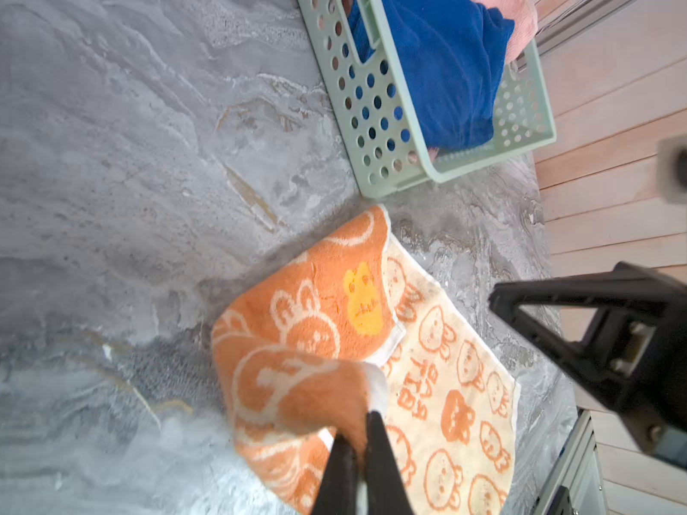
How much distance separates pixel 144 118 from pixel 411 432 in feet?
0.987

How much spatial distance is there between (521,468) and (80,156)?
555 millimetres

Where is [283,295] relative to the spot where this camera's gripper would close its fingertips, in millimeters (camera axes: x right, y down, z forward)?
(-45, -29, 104)

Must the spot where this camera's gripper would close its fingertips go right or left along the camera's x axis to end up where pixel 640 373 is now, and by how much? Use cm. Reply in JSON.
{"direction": "right", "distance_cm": 14.3}

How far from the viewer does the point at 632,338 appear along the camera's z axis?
0.463ft

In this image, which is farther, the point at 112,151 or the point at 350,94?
the point at 350,94

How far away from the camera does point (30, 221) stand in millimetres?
142

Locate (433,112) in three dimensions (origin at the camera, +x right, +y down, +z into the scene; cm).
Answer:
(9.4, -13.9, 29.6)

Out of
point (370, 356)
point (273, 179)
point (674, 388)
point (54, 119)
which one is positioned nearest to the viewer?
point (674, 388)

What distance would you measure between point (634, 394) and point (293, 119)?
268 millimetres

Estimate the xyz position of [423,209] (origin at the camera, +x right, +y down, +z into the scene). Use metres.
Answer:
(0.091, -0.050, 0.320)

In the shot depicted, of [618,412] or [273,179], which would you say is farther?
[273,179]

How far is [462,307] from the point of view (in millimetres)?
344

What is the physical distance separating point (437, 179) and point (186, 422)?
208mm

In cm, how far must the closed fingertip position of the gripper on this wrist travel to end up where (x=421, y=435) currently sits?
21.6

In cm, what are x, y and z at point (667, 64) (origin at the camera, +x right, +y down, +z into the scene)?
(53.8, -29.9, 45.4)

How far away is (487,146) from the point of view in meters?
0.424

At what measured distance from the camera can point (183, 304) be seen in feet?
0.565

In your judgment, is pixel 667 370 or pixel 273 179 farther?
pixel 273 179

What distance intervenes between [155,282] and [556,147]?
0.728 m

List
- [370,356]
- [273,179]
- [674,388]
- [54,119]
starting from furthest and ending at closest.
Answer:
[370,356]
[273,179]
[54,119]
[674,388]

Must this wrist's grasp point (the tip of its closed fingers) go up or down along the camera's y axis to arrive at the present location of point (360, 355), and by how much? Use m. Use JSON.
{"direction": "down", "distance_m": 0.021}

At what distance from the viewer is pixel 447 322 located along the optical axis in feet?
1.024

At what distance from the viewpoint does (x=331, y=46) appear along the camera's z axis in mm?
231

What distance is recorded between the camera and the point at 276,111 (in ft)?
0.739

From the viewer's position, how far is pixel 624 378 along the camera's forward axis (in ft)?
0.451

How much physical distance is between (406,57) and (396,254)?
0.176 metres
